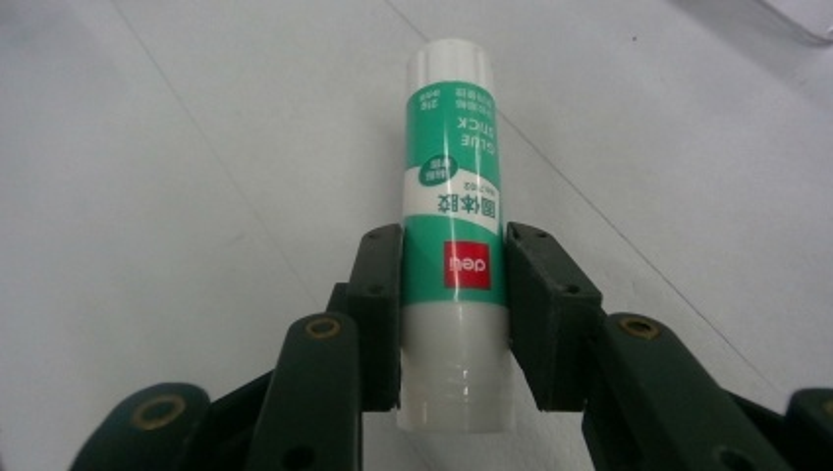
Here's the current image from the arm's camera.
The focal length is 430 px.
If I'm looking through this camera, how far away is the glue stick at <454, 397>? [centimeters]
7.8 cm.
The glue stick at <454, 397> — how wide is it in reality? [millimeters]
20 mm.
